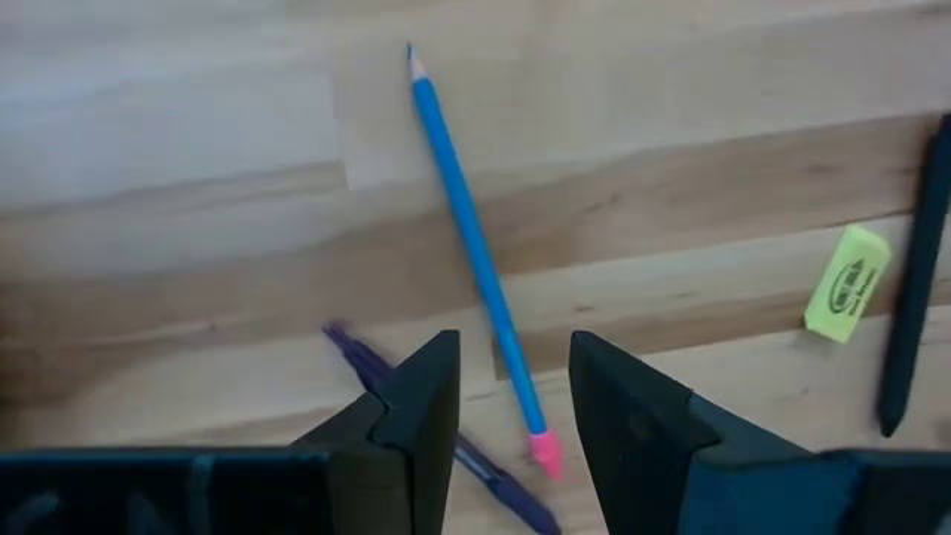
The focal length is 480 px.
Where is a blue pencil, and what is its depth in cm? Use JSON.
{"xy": [543, 440], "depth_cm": 21.1}
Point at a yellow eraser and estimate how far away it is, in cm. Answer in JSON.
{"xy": [864, 253], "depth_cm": 21.5}
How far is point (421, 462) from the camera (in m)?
0.061
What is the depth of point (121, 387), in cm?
19.9
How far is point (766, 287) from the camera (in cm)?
21.5
